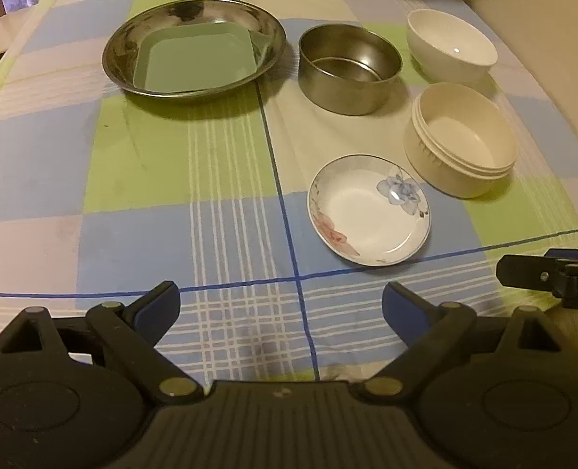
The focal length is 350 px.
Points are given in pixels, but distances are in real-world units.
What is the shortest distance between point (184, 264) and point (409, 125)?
239mm

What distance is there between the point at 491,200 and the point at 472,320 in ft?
0.92

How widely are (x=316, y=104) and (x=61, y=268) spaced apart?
0.29m

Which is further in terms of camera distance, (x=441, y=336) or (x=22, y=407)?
(x=441, y=336)

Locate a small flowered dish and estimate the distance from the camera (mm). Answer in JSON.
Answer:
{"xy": [369, 216], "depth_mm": 290}

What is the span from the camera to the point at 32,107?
31.7cm

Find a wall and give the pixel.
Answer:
(573, 43)

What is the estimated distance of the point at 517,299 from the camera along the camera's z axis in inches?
10.52

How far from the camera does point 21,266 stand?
0.24 meters

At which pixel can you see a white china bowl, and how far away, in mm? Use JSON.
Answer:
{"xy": [452, 45], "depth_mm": 381}

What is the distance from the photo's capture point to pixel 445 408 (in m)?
0.05

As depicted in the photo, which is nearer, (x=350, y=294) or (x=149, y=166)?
(x=350, y=294)

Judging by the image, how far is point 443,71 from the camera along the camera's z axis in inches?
13.81

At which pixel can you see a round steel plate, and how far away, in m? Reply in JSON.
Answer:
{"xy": [120, 58], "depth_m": 0.332}

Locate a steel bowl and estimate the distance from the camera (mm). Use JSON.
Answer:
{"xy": [349, 68], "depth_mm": 380}

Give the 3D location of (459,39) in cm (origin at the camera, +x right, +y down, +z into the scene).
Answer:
(23.1, -25.3, 37.6)

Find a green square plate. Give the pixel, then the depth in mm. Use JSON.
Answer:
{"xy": [195, 58], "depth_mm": 368}

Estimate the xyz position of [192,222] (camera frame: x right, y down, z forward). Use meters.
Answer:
(-0.078, -0.009, 0.278)

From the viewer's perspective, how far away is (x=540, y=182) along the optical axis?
333 mm

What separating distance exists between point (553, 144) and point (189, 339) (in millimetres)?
490

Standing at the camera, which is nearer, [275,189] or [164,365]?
[164,365]

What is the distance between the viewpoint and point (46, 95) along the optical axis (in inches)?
12.87

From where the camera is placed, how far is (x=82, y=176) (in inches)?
11.22
